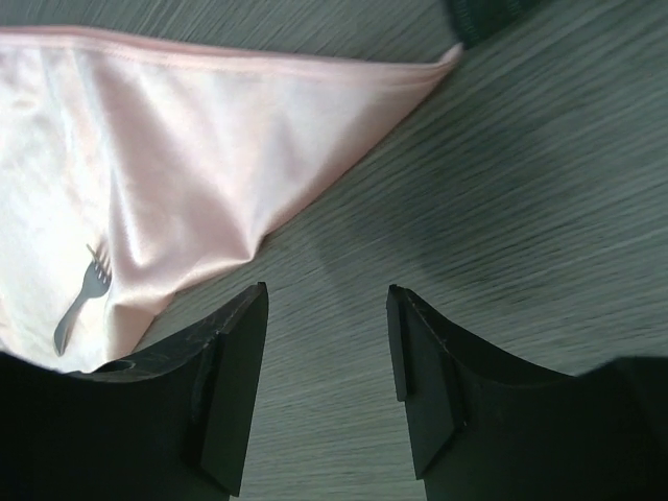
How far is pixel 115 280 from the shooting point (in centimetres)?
22.8

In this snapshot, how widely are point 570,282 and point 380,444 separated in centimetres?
11.7

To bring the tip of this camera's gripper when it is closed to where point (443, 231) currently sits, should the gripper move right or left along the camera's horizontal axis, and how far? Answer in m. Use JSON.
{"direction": "right", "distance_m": 0.043}

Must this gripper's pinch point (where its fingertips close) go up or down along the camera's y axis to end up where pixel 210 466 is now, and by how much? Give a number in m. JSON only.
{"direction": "down", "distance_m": 0.027}

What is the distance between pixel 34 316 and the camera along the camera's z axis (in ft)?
1.18

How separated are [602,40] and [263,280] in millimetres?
163

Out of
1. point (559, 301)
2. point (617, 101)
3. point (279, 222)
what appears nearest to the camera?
point (617, 101)

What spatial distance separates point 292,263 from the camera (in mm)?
194

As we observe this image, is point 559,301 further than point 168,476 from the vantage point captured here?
Yes

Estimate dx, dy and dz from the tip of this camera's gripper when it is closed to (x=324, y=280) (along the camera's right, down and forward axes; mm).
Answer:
(-2, -4, 38)

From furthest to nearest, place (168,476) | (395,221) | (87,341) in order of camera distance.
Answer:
1. (87,341)
2. (395,221)
3. (168,476)

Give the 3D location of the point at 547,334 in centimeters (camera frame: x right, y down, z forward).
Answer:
(7.5, 3.0, 14.3)

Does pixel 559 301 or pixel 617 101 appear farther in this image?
pixel 559 301

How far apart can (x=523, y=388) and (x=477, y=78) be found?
115 millimetres

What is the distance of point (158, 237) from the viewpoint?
0.720 ft

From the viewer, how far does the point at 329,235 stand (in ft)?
0.59

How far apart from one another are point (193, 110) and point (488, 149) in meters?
0.14

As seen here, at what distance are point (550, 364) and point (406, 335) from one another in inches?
2.39

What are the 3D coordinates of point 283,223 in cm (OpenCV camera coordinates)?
(-2.4, -1.2, 19.1)

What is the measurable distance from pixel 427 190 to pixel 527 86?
4.7 centimetres

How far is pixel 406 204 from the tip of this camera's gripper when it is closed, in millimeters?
47

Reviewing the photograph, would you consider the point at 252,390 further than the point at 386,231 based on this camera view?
No

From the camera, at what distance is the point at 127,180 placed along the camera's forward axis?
23.1cm

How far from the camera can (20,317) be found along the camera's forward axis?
1.232 feet

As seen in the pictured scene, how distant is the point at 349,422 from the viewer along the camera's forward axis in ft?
0.66

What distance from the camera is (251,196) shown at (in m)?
0.20

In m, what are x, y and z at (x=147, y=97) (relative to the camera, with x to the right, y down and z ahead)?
(-0.099, -0.080, 0.214)
